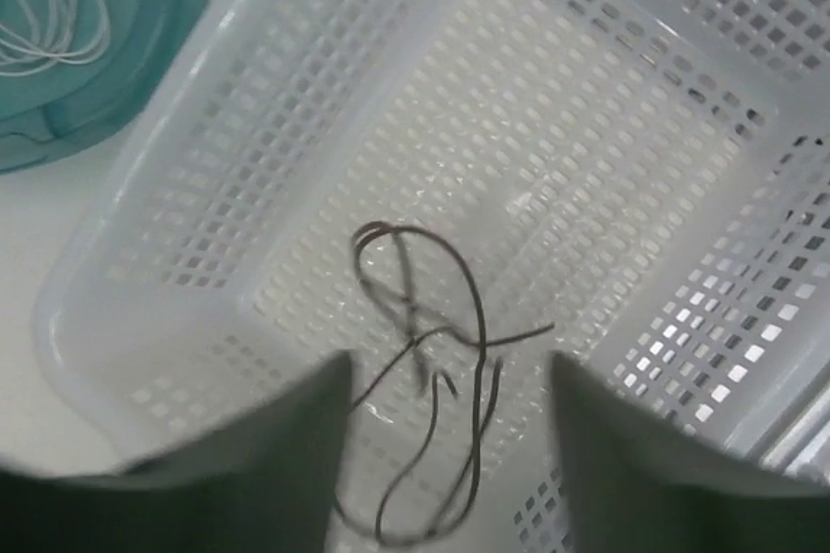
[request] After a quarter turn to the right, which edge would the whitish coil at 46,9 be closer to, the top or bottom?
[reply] top
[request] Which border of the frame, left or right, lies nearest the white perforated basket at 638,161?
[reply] right
